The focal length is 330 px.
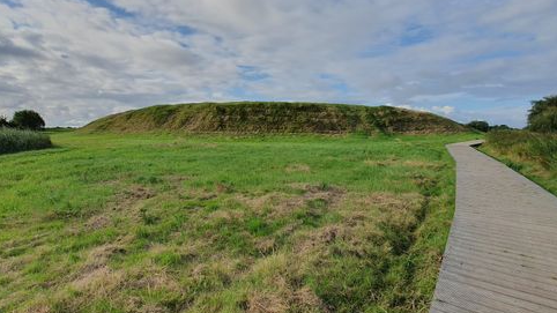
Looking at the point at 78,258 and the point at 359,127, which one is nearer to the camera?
the point at 78,258

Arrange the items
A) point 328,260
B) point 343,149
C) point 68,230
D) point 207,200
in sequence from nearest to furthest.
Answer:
point 328,260, point 68,230, point 207,200, point 343,149

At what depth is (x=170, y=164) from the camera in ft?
49.6

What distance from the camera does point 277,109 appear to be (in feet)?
160

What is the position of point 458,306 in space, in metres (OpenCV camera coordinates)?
(2.06, 1.72, 3.86)

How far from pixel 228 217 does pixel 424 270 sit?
13.2 feet

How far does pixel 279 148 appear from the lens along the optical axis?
942 inches

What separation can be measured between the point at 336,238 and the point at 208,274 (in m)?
2.49

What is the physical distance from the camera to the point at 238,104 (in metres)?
50.1

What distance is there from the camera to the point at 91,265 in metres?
5.13

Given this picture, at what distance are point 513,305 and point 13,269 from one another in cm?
696

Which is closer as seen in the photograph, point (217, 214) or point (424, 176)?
point (217, 214)

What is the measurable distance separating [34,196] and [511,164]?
62.5 feet

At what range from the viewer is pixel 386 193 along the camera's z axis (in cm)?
954

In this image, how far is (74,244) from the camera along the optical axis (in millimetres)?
5979

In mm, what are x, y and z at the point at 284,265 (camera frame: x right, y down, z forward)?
(90, 1651, 5028)

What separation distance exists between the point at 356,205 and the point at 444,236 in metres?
2.36

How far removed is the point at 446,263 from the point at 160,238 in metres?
4.97

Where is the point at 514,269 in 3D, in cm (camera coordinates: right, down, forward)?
(330, 158, 473)

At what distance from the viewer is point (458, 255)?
5.26 m

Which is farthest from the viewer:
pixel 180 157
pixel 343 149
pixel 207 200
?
pixel 343 149

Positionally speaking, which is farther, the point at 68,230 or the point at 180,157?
the point at 180,157

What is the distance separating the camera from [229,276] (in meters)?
4.85
